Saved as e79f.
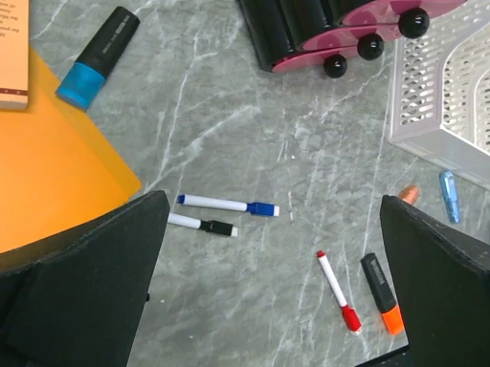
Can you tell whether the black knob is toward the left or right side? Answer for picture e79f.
Right
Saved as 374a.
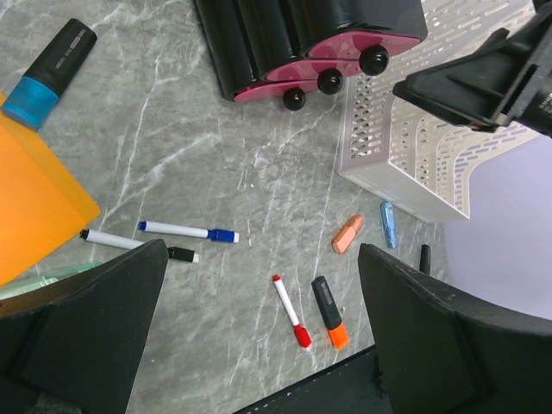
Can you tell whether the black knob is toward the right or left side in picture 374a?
Right
